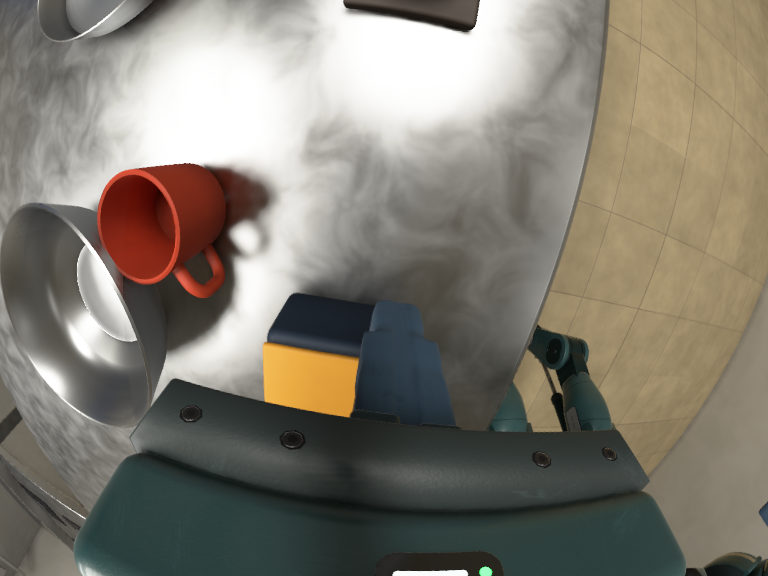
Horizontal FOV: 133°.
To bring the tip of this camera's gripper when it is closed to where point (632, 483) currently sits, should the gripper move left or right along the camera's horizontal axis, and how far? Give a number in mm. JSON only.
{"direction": "right", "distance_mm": 51}

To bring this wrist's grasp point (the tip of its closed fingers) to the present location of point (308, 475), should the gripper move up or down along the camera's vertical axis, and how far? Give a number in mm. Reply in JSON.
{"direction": "down", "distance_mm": 16}

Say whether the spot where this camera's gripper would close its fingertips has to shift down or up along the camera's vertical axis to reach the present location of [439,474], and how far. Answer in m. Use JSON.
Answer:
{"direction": "down", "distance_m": 0.018}

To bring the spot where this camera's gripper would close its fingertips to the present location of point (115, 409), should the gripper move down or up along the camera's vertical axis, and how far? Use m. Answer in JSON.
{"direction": "down", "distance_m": 0.129}

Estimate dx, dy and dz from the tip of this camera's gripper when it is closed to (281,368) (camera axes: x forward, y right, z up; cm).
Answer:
(8.9, -8.3, -4.7)

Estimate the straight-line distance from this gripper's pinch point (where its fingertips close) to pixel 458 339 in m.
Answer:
0.20

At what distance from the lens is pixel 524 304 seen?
31.5 centimetres

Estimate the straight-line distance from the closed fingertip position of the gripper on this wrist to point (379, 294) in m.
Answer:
0.16

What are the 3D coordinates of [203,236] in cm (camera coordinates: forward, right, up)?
(24.2, -14.8, 4.2)

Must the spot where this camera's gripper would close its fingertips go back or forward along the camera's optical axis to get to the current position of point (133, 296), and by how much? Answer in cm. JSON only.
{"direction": "forward", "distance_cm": 6.8}

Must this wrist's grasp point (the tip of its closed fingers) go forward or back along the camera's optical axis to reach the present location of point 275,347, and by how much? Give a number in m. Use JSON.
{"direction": "forward", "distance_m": 0.082}

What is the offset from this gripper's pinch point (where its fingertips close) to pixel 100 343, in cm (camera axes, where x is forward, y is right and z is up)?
(16.9, -37.9, -5.8)

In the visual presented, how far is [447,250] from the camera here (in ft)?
0.96

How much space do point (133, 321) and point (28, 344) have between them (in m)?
0.25

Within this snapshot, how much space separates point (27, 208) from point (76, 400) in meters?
0.24

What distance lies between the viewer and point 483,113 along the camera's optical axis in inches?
9.63

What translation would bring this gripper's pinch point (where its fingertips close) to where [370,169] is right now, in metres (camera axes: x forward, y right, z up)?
(0.114, -0.016, 0.114)

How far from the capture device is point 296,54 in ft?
0.73

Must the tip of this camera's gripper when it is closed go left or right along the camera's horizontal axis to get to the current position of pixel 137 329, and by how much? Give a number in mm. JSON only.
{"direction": "left", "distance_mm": 204}

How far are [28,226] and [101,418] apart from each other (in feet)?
0.77
